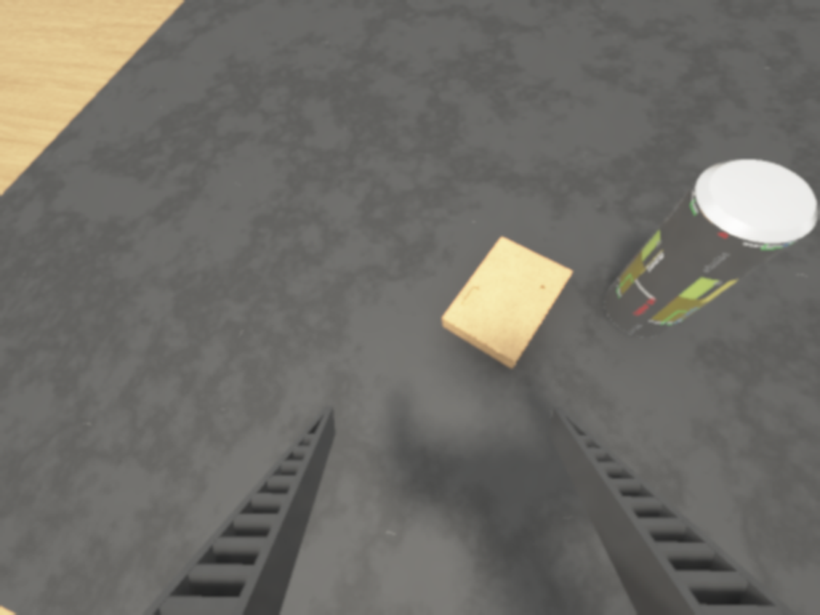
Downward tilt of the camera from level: 64°
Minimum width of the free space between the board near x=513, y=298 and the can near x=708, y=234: 3.2 centimetres
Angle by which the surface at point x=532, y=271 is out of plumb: 90°
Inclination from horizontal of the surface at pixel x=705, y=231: 90°
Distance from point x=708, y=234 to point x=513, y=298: 13.3 centimetres
